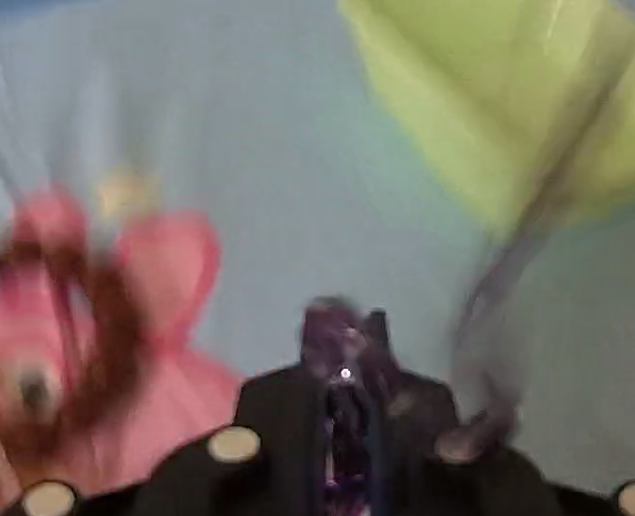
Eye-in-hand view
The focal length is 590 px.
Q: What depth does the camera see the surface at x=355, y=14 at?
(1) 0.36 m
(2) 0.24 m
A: 2
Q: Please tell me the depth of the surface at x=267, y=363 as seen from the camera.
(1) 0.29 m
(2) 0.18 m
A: 2
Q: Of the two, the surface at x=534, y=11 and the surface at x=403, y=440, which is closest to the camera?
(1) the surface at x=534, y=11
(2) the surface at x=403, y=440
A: 2
